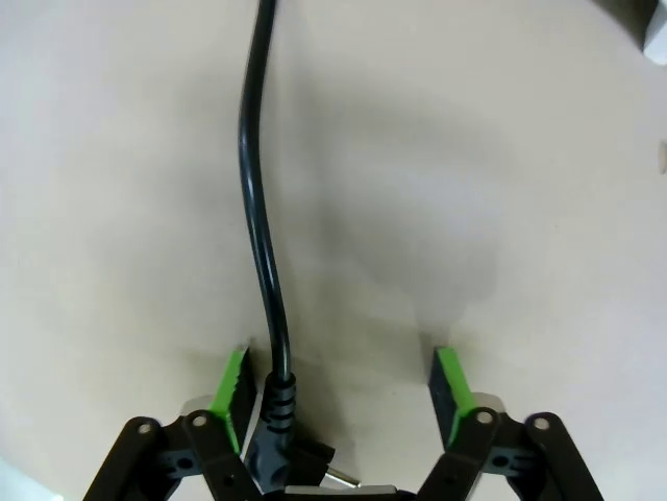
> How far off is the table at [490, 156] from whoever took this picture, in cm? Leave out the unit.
12.8
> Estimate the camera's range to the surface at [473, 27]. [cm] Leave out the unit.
11.5
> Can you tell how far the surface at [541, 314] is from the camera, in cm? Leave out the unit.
14.5
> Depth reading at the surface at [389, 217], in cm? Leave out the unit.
13.6
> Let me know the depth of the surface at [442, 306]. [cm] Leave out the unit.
14.4
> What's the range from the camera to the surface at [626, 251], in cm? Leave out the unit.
13.6
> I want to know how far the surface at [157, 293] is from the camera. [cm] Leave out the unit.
14.6
